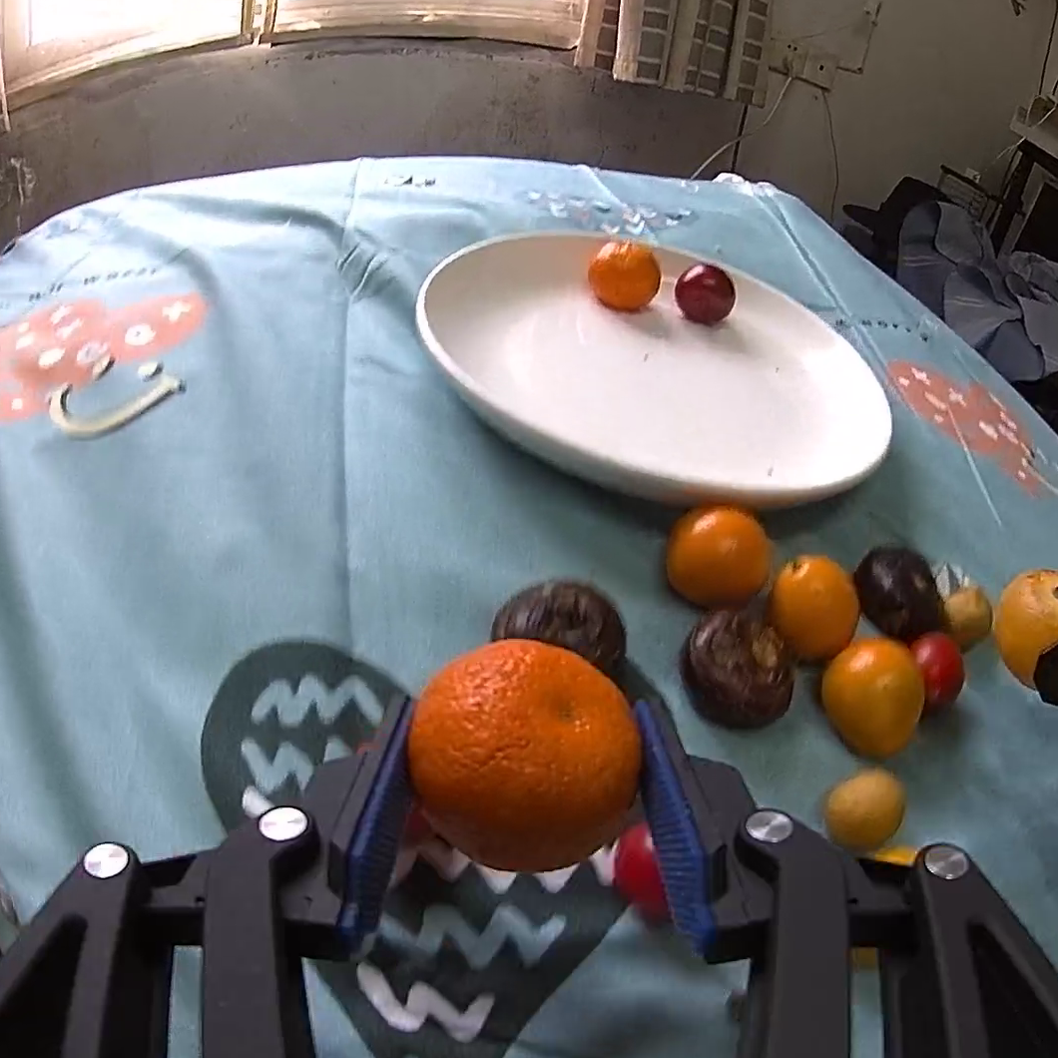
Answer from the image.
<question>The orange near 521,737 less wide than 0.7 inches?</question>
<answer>Nope.</answer>
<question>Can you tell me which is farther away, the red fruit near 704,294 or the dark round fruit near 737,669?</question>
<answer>red fruit</answer>
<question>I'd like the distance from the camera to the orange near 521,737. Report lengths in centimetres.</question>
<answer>9.6</answer>
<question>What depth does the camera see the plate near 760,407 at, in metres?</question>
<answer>0.308</answer>
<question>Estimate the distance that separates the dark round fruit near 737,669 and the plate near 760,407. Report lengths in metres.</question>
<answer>0.180</answer>
